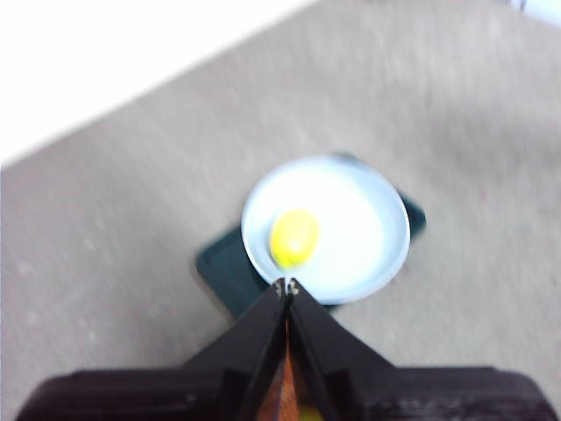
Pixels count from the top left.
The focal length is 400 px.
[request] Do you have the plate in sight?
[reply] yes
